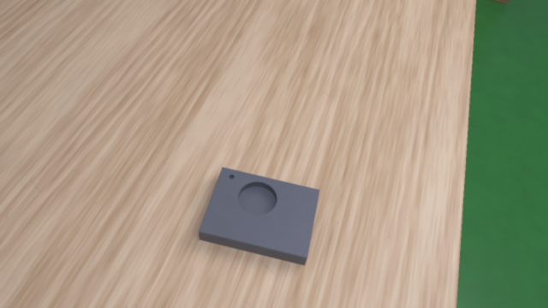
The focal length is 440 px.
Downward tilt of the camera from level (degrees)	52 deg
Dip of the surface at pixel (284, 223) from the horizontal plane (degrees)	0 deg
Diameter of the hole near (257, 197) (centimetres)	3 centimeters
